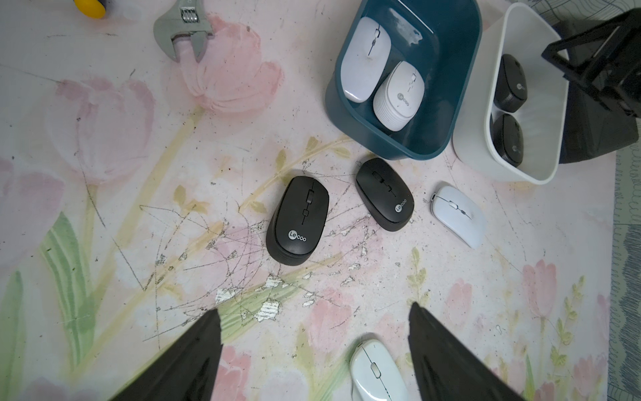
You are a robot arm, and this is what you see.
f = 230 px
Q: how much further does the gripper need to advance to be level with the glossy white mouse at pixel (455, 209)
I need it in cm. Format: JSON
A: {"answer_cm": 22.3}
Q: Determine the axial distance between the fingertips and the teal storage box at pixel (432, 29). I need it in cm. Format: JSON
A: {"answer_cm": 35.9}
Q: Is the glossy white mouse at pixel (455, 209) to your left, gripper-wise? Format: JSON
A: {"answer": false}
